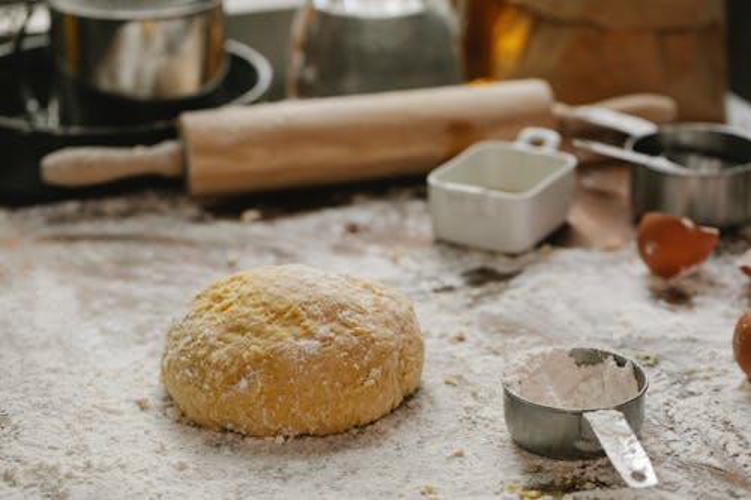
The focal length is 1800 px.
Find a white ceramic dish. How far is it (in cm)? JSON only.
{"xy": [503, 192], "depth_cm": 110.2}
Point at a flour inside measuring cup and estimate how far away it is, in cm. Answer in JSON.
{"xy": [571, 380], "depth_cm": 88.4}
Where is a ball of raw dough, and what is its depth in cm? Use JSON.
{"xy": [292, 353], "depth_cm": 87.7}
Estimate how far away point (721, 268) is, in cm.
105.4
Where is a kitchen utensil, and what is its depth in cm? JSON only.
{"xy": [326, 138], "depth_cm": 116.5}
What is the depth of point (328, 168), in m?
1.17
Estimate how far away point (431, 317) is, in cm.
100.0
